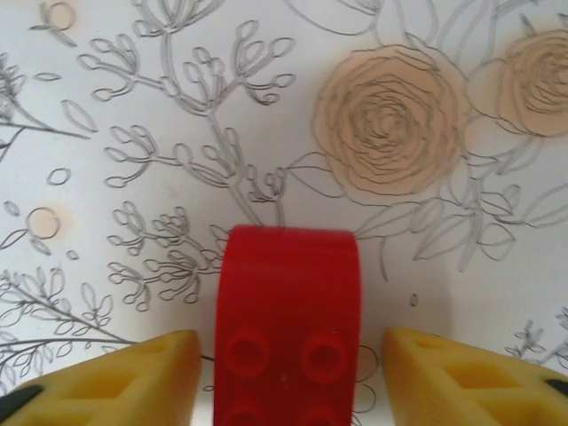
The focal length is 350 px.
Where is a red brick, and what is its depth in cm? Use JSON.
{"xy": [289, 319], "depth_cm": 7.2}
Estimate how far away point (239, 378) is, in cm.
7.3
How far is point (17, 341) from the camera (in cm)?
9.8
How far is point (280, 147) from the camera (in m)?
0.090
